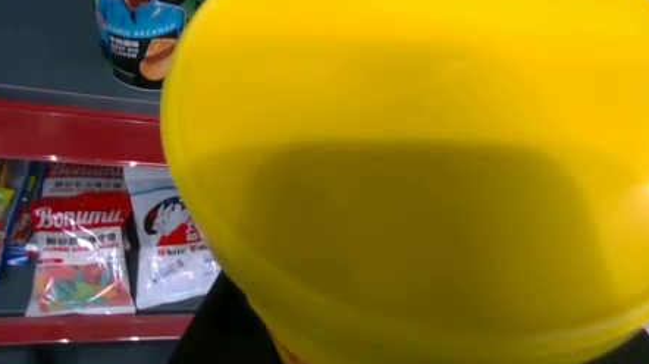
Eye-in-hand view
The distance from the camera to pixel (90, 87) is 14 in.
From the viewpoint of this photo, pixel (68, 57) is 14 in away.
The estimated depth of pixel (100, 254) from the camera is 27 in.
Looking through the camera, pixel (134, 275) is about 27 in away.
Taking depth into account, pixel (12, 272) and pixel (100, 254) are 4 in apart.
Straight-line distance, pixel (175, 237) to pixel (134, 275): 3 in.
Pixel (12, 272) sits 26 in from the camera.
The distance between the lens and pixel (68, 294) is 26 in.
